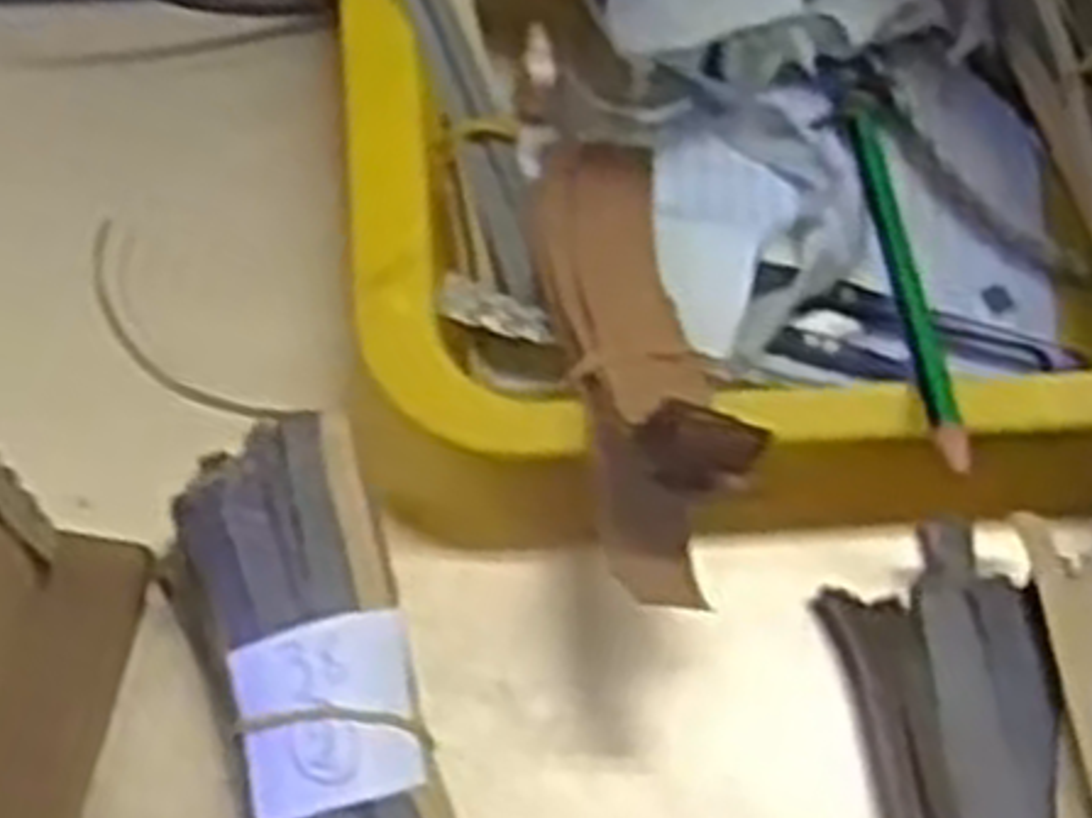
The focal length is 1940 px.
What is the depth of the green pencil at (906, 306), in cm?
45.8
